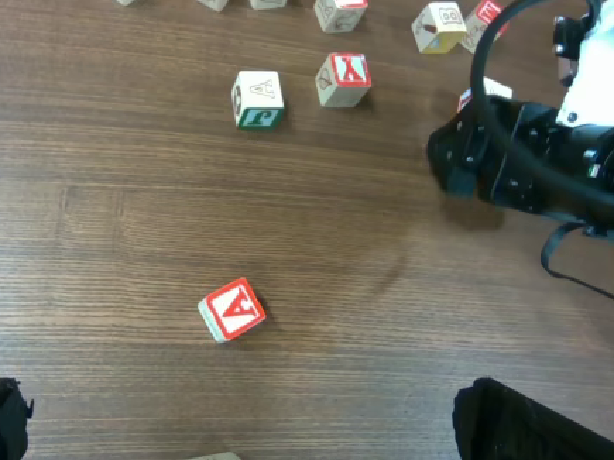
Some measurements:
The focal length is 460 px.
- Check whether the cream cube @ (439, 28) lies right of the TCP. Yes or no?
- Yes.
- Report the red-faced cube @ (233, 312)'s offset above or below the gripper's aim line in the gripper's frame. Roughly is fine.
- The gripper's vertical error to the red-faced cube @ (233, 312), expressed in its own frame, is 4 in down.
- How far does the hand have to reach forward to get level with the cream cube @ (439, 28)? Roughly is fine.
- Along where the gripper points, the separation between its tips and the cream cube @ (439, 28) is 14 in.
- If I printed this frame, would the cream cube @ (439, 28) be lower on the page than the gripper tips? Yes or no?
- No.
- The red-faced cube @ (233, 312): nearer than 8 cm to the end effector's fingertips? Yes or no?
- No.
